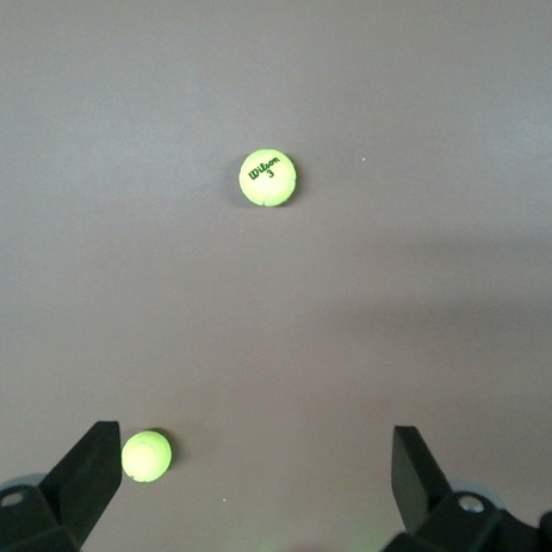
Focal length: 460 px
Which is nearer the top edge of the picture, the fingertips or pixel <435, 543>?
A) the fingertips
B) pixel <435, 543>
A) the fingertips
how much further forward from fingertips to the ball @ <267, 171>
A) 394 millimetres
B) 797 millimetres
A) 394 millimetres
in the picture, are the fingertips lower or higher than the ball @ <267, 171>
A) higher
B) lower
B) lower
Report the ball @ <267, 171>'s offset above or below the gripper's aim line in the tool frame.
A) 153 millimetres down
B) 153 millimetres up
B) 153 millimetres up
